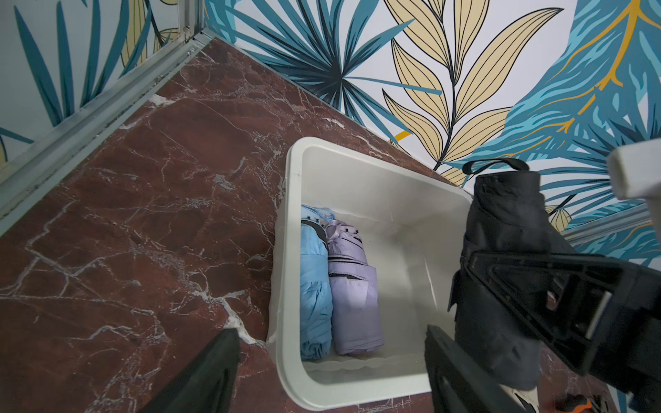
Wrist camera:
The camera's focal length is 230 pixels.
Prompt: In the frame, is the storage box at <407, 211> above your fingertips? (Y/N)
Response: Y.

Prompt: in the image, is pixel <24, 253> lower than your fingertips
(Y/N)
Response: N.

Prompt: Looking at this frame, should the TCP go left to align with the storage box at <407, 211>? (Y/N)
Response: N

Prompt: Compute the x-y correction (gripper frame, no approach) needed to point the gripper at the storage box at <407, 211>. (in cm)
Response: The in-plane displacement from the gripper axis to the storage box at <407, 211> amounts to 12.2 cm to the right and 8.4 cm down.

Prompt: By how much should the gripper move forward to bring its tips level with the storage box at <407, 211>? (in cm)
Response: The remaining forward travel before the fingers are even with the storage box at <407, 211> is 25.9 cm.

